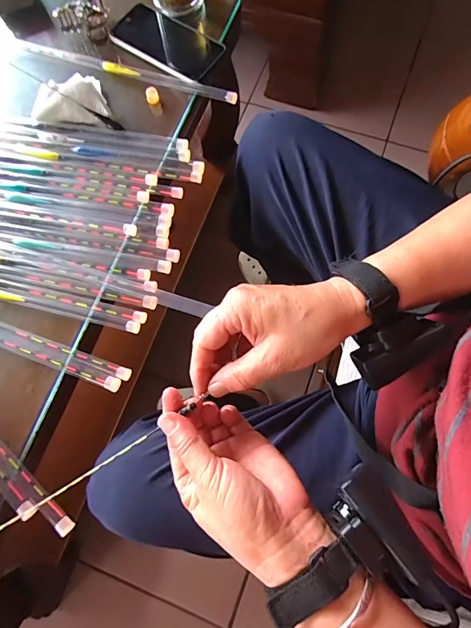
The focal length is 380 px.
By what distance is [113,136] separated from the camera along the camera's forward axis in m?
0.51

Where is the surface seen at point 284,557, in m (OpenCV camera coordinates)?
(0.032, 0.156, 0.243)

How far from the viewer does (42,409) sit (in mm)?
427

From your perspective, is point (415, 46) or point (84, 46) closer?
point (84, 46)

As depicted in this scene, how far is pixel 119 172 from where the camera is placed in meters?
0.50

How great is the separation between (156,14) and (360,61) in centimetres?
79.5

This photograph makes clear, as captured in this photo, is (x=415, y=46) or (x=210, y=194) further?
(x=415, y=46)

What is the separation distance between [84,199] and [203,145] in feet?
1.63

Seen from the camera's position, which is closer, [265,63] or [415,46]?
[265,63]

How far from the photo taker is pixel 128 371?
1.403 ft

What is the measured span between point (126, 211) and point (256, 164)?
177mm

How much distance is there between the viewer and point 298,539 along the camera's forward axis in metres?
0.25

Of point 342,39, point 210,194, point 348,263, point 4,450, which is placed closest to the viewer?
point 348,263

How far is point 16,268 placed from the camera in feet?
1.51

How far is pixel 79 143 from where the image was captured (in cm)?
50.7

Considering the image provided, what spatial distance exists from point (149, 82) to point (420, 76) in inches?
40.42

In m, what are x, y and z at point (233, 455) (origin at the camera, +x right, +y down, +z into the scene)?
(-0.002, 0.115, 0.308)

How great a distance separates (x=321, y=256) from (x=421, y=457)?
0.26 meters

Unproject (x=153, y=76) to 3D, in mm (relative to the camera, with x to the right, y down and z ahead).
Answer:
(-117, -337, 537)

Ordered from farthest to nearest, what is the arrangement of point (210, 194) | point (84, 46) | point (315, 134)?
point (210, 194) → point (84, 46) → point (315, 134)

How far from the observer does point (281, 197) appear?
485mm

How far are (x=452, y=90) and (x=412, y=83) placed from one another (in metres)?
0.14

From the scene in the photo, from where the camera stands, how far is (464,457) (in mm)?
227
